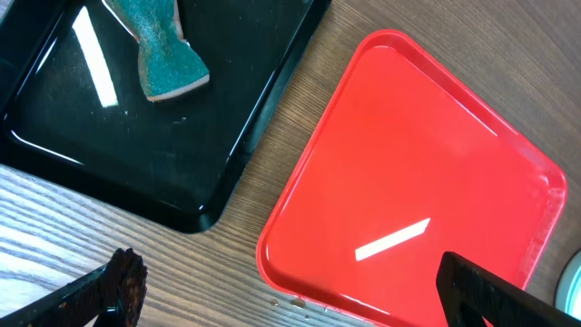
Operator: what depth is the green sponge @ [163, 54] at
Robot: 8.8 in.
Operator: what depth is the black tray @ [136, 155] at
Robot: 10.1 in.
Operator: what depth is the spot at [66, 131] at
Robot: 9.4 in.
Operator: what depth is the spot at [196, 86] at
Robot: 10.0 in.
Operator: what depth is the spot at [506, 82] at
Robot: 15.2 in.
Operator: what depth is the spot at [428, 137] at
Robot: 13.9 in.
